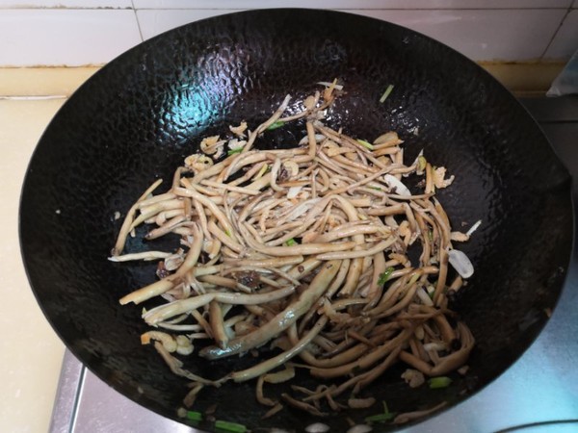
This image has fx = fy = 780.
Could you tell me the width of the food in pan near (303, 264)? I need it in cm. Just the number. 20.0
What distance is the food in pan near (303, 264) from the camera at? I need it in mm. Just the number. 465
